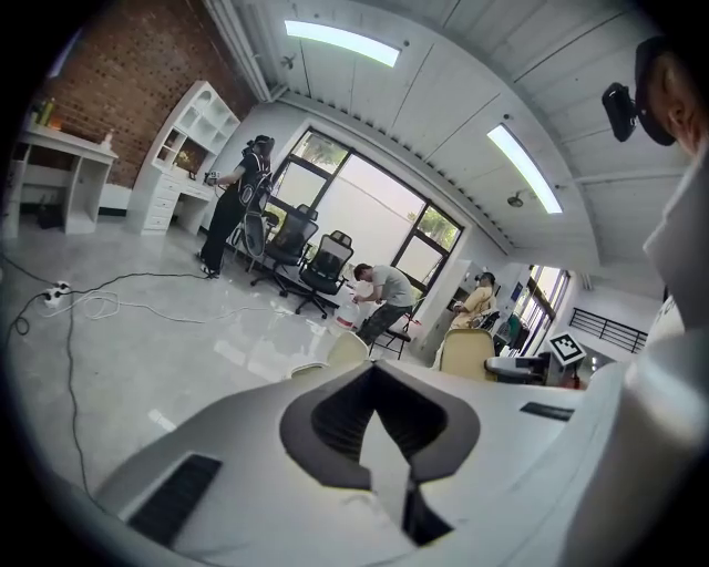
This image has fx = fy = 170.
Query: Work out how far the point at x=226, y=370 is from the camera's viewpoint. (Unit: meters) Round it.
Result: 0.7 m
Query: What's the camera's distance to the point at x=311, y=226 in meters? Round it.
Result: 2.1 m
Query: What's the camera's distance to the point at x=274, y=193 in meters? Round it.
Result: 2.3 m
